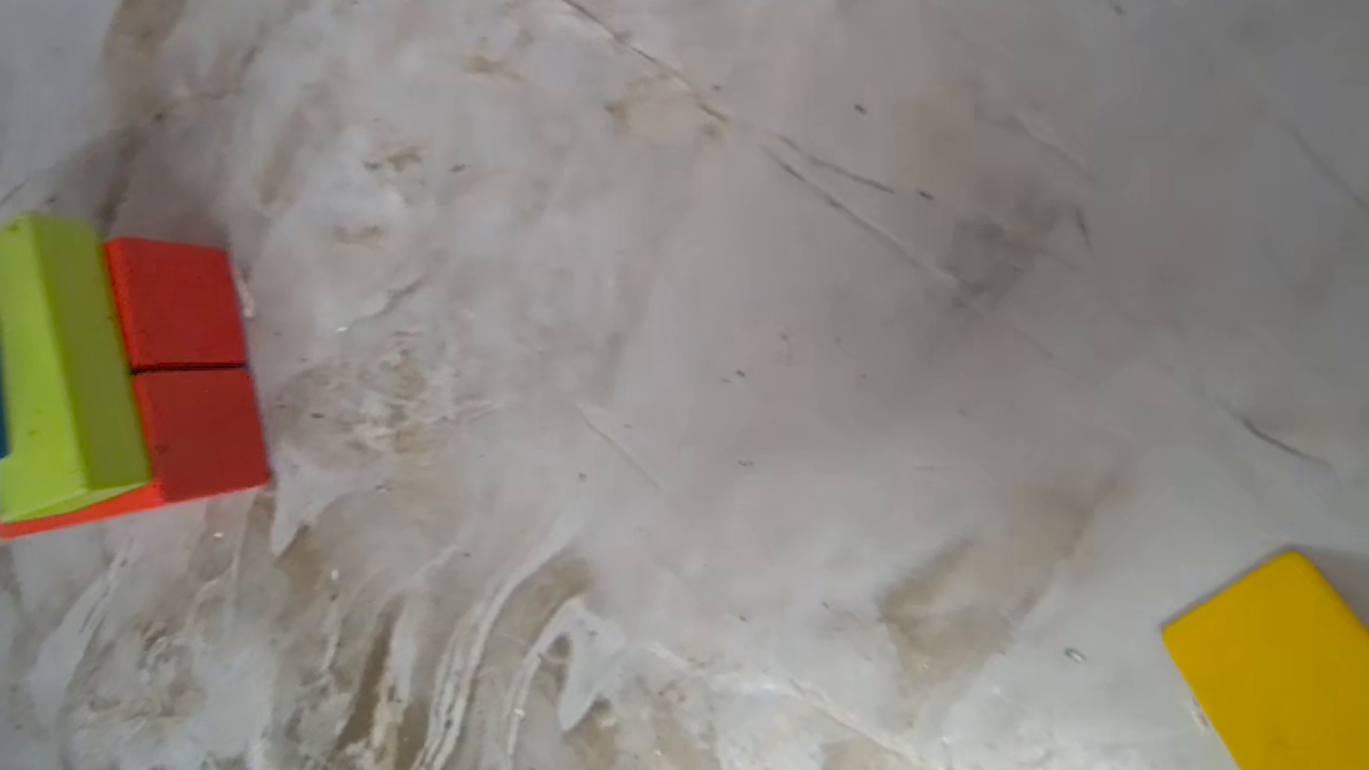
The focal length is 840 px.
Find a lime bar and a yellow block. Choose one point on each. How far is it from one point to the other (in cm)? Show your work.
Lime bar: pixel (26, 274), depth ≈ 18.5 cm
Yellow block: pixel (1359, 768), depth ≈ 13.0 cm
Gap across the image ≈ 26.8 cm
Depth gap = 18.5 - 13.0 = 5.5 cm
Straight-line distance = √(gap across the image² + depth gap²) = √(26.8² + 5.5²) = 27.4 cm
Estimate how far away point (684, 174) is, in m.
0.19
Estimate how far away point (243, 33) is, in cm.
22.1
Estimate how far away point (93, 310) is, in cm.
19.3
